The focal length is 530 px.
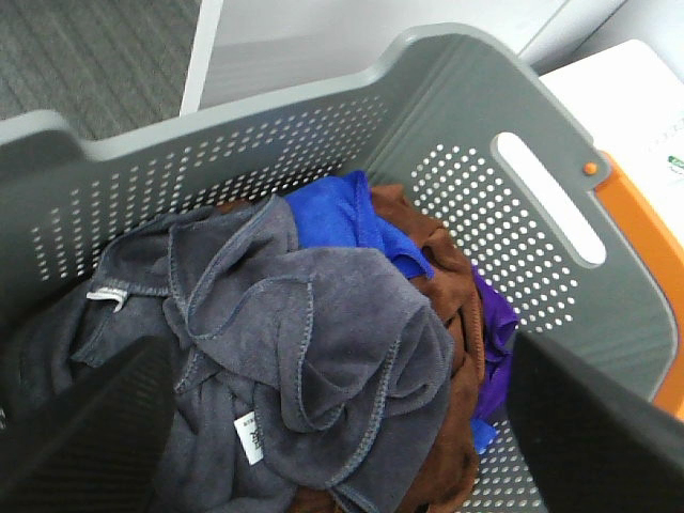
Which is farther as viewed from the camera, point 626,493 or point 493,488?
point 493,488

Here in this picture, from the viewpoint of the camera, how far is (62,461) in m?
0.075

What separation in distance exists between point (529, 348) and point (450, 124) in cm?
32.7

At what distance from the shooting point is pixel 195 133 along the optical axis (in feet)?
0.916

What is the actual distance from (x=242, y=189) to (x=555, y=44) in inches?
23.63

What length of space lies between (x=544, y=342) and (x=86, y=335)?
0.933 ft

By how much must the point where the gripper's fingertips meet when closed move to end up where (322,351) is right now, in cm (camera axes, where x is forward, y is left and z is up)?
(19.8, 1.1, -4.0)

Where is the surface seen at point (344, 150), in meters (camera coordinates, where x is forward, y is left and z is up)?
(0.422, -0.004, 0.066)

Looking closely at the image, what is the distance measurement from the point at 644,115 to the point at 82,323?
786 millimetres

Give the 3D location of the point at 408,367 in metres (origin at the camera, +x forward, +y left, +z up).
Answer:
(0.325, -0.042, -0.082)

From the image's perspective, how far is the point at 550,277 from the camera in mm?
404

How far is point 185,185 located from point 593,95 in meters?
0.641

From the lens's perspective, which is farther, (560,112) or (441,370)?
(560,112)

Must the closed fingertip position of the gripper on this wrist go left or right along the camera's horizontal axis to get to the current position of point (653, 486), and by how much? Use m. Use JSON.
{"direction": "right", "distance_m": 0.042}

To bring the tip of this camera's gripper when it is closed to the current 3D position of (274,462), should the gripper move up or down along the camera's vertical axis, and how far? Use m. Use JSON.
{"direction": "down", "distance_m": 0.094}

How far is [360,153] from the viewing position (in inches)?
17.53

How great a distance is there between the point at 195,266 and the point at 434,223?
0.187 metres

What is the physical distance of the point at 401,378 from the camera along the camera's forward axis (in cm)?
32.2

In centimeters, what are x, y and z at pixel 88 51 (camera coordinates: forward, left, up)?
(132.3, 62.6, 45.0)

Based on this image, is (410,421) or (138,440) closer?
(138,440)

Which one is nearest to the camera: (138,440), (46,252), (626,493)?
(626,493)

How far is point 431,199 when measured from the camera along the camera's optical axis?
46.4cm

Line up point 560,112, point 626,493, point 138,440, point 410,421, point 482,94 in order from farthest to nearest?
point 482,94 > point 560,112 > point 410,421 > point 138,440 > point 626,493

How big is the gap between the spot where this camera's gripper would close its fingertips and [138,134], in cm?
19.2

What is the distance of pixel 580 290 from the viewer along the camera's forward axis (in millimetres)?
387

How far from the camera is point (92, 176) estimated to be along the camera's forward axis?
0.843 ft

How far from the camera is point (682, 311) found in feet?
1.087
